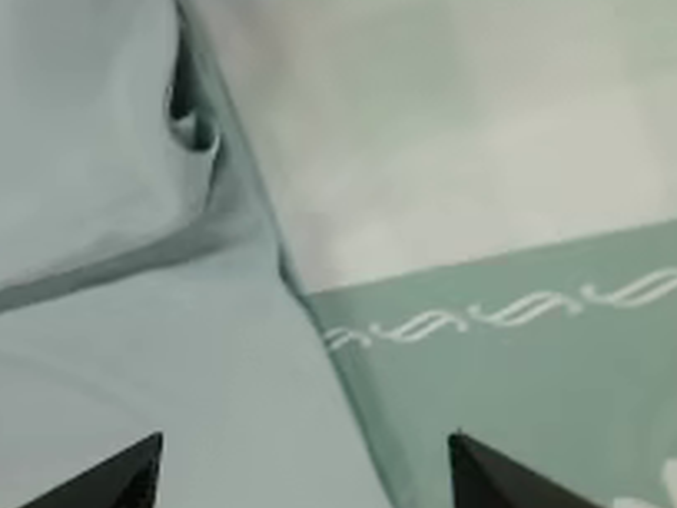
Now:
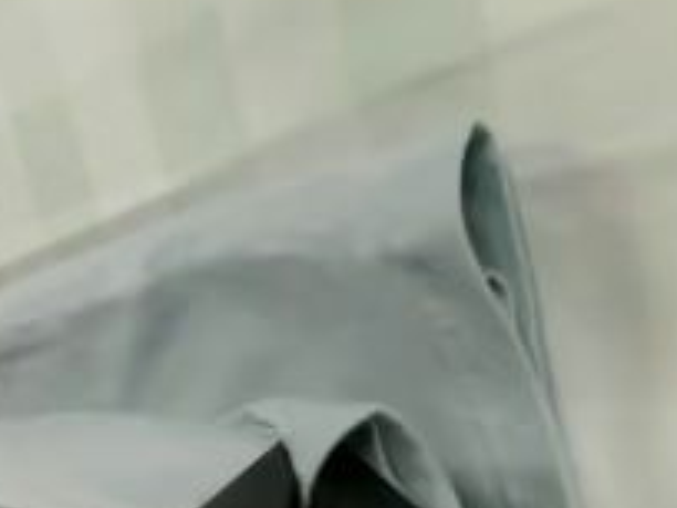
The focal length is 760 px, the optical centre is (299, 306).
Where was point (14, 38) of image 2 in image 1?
out of view
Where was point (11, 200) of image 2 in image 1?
out of view
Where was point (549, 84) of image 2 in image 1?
out of view
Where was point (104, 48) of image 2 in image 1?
out of view
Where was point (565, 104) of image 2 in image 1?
out of view
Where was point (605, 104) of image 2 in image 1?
out of view
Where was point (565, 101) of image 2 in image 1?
out of view
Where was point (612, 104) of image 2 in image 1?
out of view
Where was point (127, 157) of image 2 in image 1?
out of view
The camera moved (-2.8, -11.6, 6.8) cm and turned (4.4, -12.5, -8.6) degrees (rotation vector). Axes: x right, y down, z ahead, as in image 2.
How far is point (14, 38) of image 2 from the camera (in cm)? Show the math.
In image 1: out of view, so can't triangulate
Depth by eye ≈ 30.3 cm
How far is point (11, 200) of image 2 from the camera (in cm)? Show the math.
In image 1: out of view, so can't triangulate
Depth by eye ≈ 32.3 cm
